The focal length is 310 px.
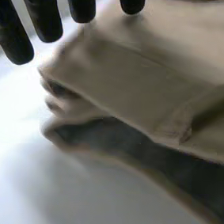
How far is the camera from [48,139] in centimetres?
23.0

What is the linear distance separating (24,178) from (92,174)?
4.7 centimetres

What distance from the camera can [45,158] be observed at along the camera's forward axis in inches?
8.45

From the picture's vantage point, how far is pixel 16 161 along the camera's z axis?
22.2 cm

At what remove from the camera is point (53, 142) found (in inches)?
8.76

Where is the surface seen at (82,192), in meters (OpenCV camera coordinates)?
(-0.017, 0.047, 0.179)

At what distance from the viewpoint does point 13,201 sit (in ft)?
0.61

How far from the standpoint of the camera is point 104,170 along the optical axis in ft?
0.62

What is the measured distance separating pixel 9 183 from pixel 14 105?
0.435 ft

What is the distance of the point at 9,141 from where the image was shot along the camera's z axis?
0.833 feet

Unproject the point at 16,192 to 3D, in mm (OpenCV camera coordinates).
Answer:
(-58, 49, 192)

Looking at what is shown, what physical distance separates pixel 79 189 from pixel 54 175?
2.3 centimetres

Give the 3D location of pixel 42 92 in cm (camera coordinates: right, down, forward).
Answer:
(-6.9, -1.9, 32.1)

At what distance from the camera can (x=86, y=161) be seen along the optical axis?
0.20 meters

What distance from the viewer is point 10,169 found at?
0.22 metres
